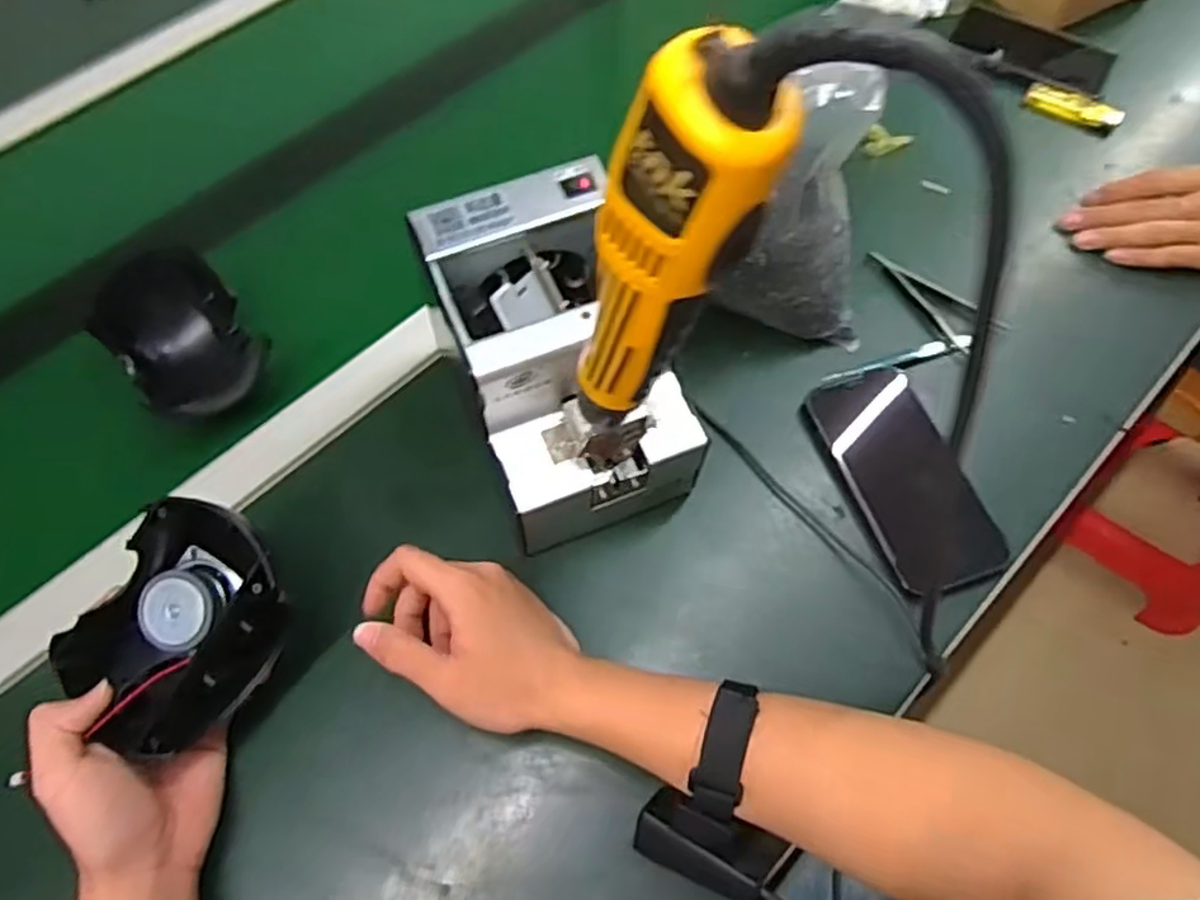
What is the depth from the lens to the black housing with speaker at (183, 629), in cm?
40.8
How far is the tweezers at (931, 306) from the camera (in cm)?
60.0
